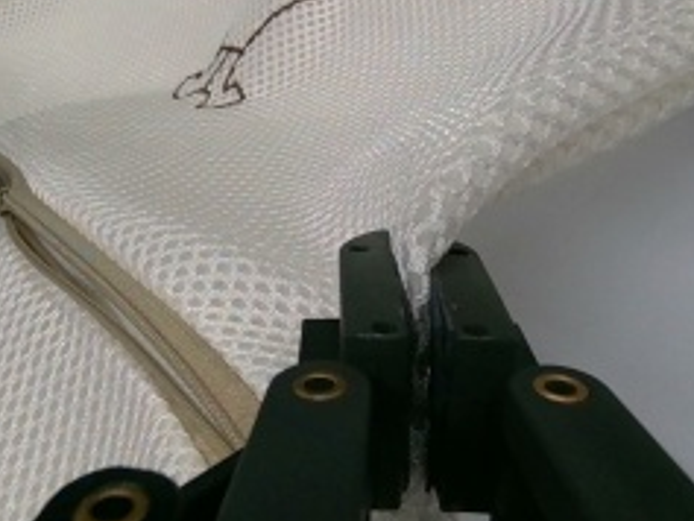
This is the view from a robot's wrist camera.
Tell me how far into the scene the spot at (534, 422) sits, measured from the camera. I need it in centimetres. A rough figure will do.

About 6 cm from the camera.

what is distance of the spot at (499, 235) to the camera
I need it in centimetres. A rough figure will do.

That's 19 cm.

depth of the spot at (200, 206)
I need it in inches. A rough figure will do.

Approximately 7 in.

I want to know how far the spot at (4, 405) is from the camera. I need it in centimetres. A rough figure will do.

The spot at (4, 405) sits about 14 cm away.

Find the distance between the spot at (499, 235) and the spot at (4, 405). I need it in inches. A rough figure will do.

I'd say 5 in.

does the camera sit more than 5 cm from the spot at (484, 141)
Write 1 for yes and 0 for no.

1

